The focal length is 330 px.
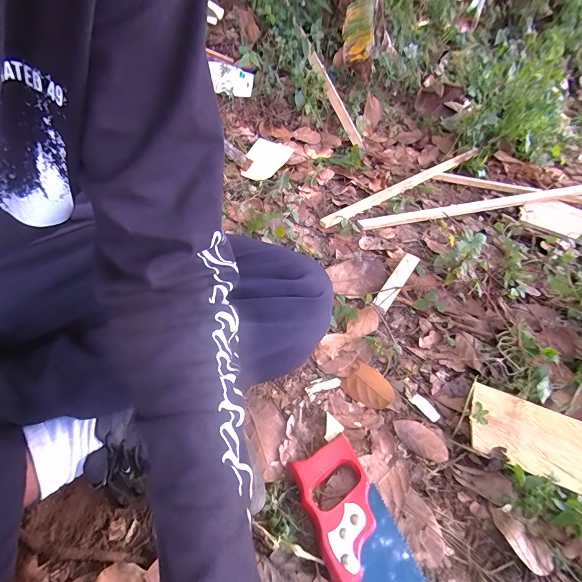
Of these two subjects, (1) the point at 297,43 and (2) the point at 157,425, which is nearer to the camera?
(2) the point at 157,425

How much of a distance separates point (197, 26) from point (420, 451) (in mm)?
517

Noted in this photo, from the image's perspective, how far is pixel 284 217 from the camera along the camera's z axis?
2.586ft

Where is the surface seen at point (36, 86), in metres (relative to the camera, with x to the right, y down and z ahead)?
(-0.148, -0.119, 0.190)

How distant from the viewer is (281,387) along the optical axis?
0.504 m

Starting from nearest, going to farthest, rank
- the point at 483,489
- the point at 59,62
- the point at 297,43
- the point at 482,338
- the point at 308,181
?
the point at 59,62 < the point at 483,489 < the point at 482,338 < the point at 308,181 < the point at 297,43

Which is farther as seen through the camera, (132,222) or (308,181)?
(308,181)

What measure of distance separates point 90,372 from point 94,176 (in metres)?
0.214

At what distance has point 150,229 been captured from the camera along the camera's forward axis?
0.722ft

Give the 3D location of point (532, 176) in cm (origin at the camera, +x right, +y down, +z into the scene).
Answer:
(92.5, -44.0, 125.3)

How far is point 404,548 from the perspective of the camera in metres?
0.359

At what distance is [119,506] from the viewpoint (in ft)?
1.243

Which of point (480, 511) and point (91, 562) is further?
point (480, 511)

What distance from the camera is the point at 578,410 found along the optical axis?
1.633 feet

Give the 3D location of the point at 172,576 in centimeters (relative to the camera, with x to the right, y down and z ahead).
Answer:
(-6.4, 15.5, 17.8)

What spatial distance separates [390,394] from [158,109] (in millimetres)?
461

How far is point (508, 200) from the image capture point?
3.329 feet

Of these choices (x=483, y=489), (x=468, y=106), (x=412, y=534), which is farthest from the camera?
(x=468, y=106)

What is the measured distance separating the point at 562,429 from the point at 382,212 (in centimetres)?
63.1

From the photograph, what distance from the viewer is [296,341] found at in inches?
13.81

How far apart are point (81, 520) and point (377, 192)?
0.938 meters

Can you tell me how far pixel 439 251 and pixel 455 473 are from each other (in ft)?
1.761

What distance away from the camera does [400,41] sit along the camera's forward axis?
1352mm
